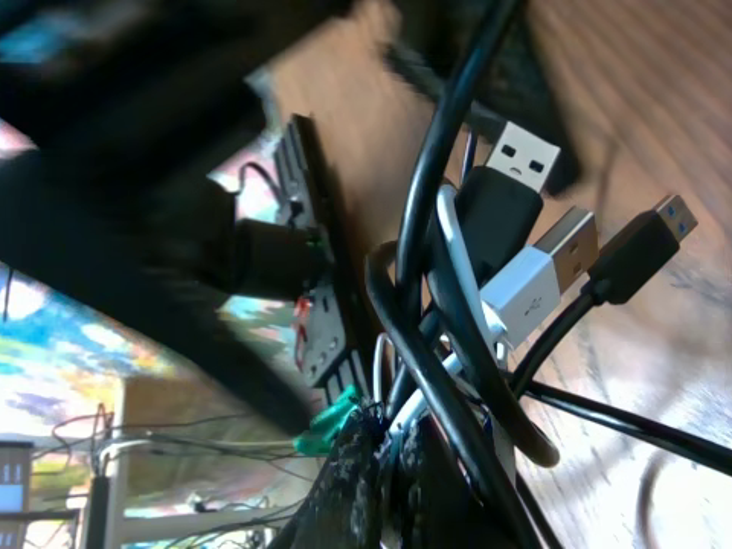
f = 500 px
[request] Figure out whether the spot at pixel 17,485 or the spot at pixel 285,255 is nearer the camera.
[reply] the spot at pixel 285,255
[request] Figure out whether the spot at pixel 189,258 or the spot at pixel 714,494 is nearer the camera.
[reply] the spot at pixel 714,494
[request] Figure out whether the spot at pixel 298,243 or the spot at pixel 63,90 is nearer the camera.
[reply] the spot at pixel 63,90
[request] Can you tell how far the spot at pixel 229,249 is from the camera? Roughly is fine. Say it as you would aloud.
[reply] three hundred sixty-six millimetres
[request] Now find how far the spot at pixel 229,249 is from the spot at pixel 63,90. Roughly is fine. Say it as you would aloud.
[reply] two hundred sixty-four millimetres
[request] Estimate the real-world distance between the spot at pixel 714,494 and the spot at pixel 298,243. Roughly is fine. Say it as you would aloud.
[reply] three hundred three millimetres
